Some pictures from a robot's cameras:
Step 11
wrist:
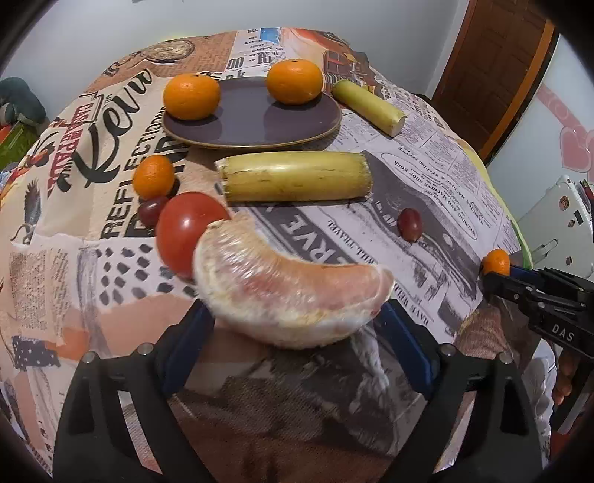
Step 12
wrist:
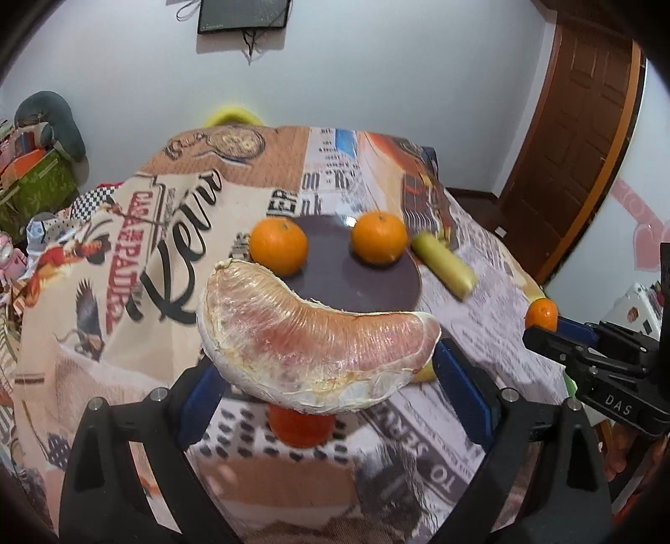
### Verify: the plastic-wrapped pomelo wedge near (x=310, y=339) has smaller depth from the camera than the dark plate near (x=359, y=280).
yep

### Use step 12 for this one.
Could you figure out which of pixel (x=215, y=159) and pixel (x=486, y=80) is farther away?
pixel (x=486, y=80)

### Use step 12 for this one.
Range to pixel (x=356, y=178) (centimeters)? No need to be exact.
46cm

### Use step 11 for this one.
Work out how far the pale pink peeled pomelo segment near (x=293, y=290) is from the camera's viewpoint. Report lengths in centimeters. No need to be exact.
9cm

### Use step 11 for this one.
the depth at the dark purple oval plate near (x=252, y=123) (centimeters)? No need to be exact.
21cm

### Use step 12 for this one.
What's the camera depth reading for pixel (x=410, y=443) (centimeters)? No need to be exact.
17cm

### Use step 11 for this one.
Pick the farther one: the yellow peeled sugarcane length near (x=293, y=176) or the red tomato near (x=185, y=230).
the yellow peeled sugarcane length

